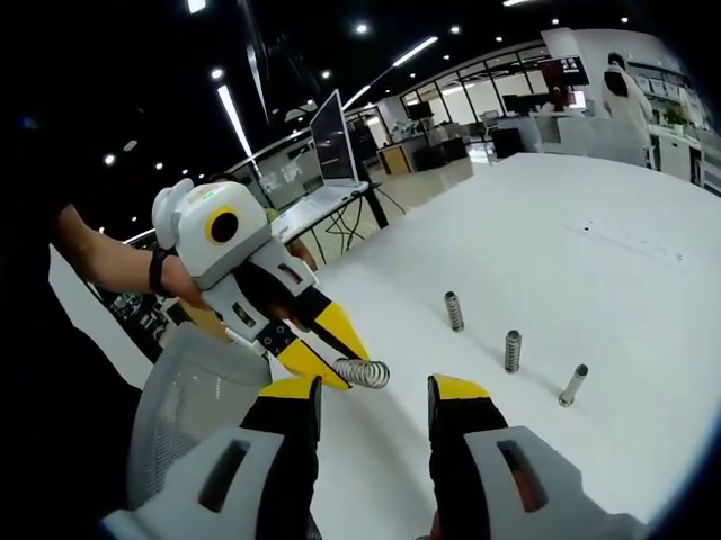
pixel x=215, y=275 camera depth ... 153 mm
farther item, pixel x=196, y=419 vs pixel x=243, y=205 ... Pixel x=196, y=419
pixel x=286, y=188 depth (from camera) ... 5428 mm
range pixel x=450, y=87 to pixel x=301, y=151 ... 4155 mm
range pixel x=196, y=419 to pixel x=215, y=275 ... 226 mm
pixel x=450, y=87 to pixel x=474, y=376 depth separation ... 4144 mm
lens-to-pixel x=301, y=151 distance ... 5232 mm
